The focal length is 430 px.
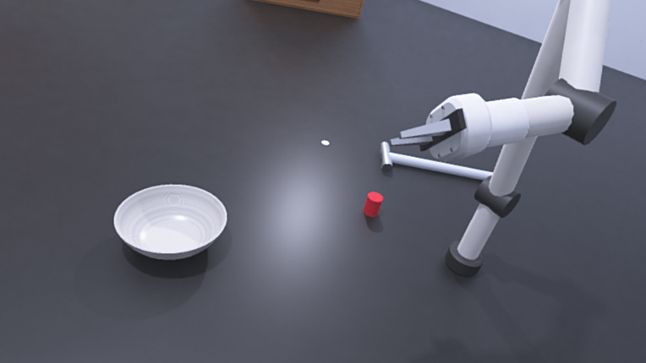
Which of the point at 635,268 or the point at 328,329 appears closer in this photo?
the point at 328,329

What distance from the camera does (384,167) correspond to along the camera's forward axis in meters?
1.083

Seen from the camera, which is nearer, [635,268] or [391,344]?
[391,344]

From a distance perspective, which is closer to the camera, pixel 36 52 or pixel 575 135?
pixel 575 135

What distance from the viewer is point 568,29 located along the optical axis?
18.62 inches

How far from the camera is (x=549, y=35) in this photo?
549 millimetres

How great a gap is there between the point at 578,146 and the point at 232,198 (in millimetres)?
1261

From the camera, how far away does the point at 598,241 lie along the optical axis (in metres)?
1.015

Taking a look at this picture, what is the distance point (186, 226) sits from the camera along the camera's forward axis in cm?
79.3

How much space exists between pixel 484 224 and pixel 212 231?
49.1cm

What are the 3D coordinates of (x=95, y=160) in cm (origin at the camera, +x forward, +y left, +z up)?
(90.6, 46.7, 4.3)

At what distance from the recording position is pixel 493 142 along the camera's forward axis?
0.437 meters

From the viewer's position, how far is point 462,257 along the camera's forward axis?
82.0cm

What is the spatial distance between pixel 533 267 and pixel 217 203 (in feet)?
2.173

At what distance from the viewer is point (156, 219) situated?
0.787 metres

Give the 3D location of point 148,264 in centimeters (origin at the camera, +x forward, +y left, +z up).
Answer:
(71.2, 28.4, -13.6)

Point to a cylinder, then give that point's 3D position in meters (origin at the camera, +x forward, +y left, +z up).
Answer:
[373,204], at (0.907, -0.108, -0.050)

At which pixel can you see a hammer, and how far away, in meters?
[426,165], 1.123 meters

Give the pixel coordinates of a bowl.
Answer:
(170, 221)

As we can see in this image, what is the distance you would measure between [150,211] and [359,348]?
17.26 inches
